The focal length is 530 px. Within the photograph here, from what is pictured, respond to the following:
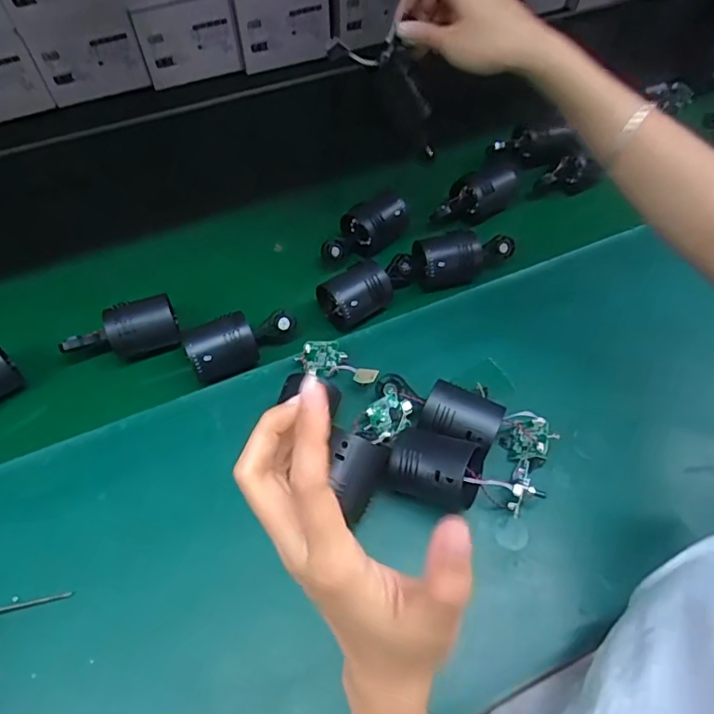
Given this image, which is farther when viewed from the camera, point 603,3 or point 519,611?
point 603,3

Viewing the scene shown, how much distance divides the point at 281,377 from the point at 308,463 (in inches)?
13.39

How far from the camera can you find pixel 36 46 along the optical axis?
2.531ft

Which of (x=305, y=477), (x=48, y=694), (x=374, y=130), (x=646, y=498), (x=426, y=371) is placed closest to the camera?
(x=305, y=477)

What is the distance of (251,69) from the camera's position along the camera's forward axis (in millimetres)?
911

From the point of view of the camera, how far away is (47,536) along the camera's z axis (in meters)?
0.460

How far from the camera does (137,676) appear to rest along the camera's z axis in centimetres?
43.8

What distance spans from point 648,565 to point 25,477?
0.549m

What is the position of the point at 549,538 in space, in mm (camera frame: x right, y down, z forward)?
(164, 155, 462)

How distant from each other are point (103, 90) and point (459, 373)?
2.430 feet

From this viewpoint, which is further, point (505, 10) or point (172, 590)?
point (172, 590)

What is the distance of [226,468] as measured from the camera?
0.501 metres

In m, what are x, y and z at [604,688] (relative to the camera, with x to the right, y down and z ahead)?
(0.126, 0.168, 0.276)

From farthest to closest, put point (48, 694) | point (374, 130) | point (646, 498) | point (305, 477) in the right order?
point (374, 130) → point (646, 498) → point (48, 694) → point (305, 477)

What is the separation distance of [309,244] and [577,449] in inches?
16.14

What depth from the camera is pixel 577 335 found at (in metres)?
0.625

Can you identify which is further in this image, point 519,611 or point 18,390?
point 18,390

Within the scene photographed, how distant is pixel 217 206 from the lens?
96.6 cm

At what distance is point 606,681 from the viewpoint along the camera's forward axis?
0.280 meters

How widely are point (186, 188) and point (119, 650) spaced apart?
0.743 metres

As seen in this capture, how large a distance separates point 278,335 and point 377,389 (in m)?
0.132

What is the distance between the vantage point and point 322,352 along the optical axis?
0.537m

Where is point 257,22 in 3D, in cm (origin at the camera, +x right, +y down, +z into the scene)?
(-16.3, -54.6, 86.1)
